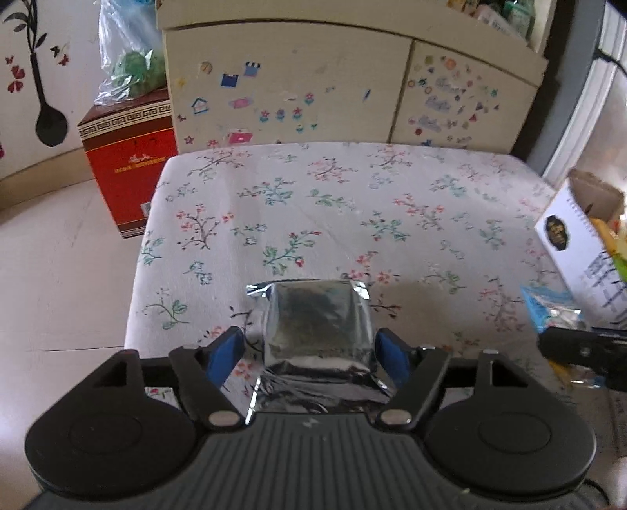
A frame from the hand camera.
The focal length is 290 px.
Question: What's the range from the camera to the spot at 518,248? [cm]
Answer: I'd say 23.9 cm.

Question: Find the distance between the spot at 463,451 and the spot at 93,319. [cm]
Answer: About 60.0 cm, straight-line.

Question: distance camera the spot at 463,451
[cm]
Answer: The spot at 463,451 sits about 4.6 cm away.

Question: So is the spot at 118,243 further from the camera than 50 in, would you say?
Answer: no

